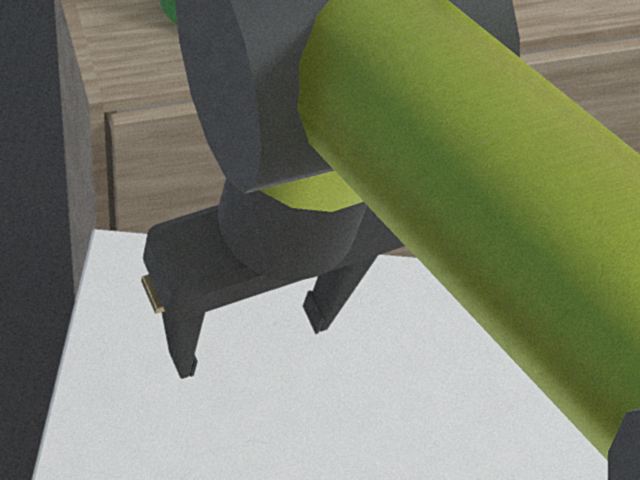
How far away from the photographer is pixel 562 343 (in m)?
0.63

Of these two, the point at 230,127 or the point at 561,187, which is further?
the point at 230,127

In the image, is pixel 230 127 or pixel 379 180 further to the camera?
pixel 230 127

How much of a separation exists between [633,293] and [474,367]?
77.7 centimetres

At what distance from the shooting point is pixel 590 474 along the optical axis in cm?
133.1

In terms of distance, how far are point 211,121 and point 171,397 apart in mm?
521

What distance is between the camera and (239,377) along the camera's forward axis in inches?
54.20

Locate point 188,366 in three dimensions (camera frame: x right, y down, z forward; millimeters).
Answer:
(-60, 58, 1067)

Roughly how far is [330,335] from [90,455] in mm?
169

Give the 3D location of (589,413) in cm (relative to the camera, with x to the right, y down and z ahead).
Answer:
(7.2, 4.6, 61.9)

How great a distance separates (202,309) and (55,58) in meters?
2.06

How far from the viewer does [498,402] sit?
1.37 metres

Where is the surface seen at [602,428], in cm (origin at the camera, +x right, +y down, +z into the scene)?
(7.5, 5.0, 61.3)

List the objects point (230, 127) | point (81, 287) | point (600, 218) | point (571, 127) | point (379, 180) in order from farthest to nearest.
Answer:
1. point (81, 287)
2. point (230, 127)
3. point (379, 180)
4. point (571, 127)
5. point (600, 218)

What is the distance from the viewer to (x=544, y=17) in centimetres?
175.6

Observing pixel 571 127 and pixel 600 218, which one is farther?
pixel 571 127

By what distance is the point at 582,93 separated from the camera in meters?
1.77

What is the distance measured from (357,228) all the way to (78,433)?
0.43 metres

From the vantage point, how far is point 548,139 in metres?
0.69

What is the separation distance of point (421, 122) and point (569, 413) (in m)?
0.12

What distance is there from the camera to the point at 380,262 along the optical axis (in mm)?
1448

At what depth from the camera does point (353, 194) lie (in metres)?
0.89

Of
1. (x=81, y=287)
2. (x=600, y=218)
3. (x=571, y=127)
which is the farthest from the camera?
(x=81, y=287)
